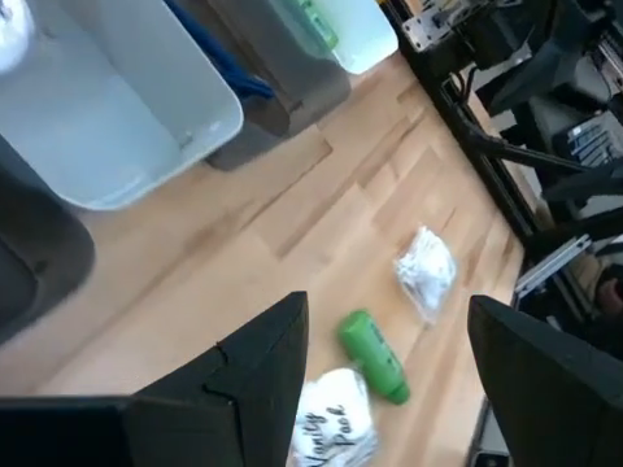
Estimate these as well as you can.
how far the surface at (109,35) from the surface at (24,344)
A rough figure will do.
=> ~22 centimeters
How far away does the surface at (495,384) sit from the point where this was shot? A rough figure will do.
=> ~9 centimeters
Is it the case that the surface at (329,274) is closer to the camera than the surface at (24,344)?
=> no
